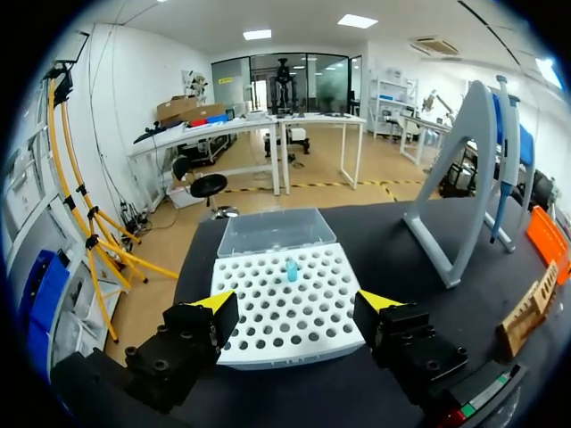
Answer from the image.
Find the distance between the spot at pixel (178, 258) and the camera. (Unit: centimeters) 123.6 cm
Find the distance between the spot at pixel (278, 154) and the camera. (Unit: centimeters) 286.6 cm
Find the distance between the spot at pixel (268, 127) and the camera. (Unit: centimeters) 139.7 cm
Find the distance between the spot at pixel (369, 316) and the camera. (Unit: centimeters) 9.8 cm
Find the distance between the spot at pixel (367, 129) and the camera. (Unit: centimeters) 417.8 cm
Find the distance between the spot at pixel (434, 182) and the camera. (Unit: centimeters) 23.2 cm
